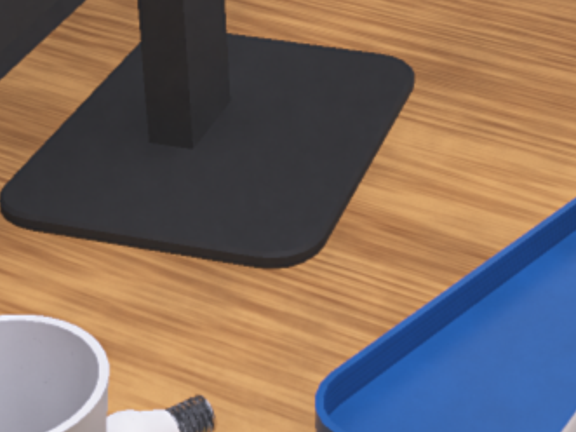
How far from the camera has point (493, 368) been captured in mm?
673

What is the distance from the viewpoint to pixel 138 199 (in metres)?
0.785

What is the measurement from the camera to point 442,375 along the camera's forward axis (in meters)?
0.670

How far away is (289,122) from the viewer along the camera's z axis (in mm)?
846

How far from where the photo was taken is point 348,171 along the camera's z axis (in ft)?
2.630

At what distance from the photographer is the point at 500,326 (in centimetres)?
69.8
